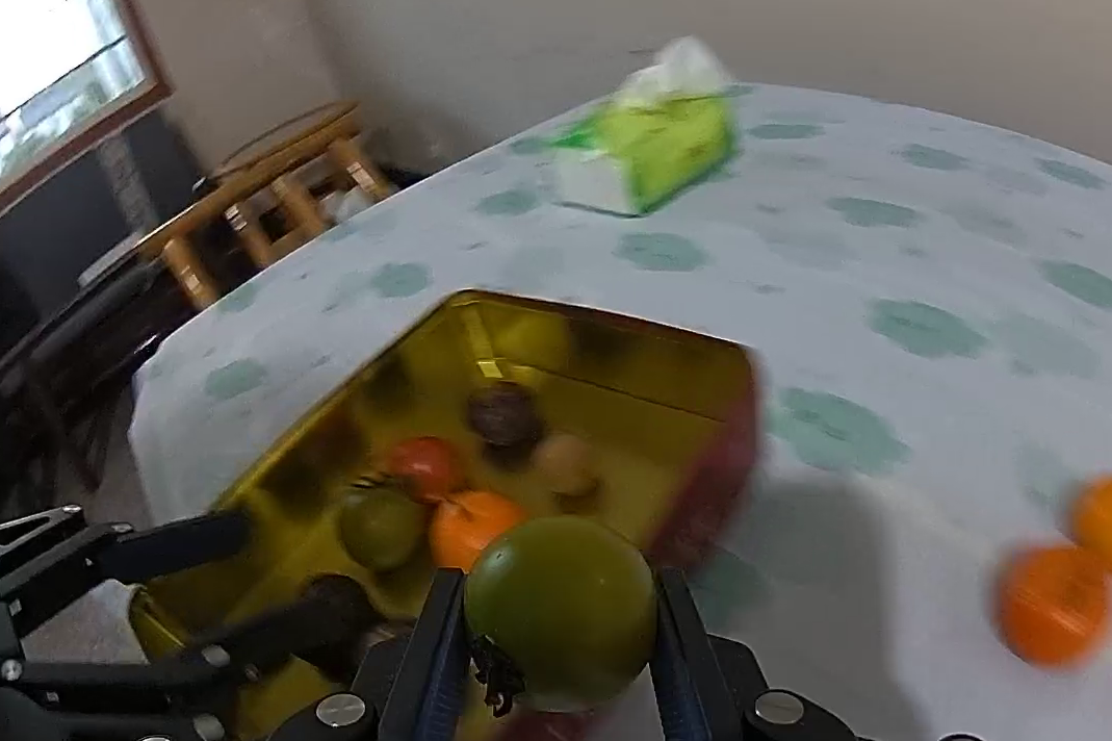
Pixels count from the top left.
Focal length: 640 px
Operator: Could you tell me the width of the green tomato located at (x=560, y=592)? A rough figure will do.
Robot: 3 cm or so.
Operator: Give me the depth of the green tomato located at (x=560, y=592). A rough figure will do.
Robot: Roughly 10 cm.
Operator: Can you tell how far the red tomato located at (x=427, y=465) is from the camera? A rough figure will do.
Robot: Its depth is about 27 cm.
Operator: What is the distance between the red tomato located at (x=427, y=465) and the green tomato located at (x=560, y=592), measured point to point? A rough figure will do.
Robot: Straight line: 18 cm.
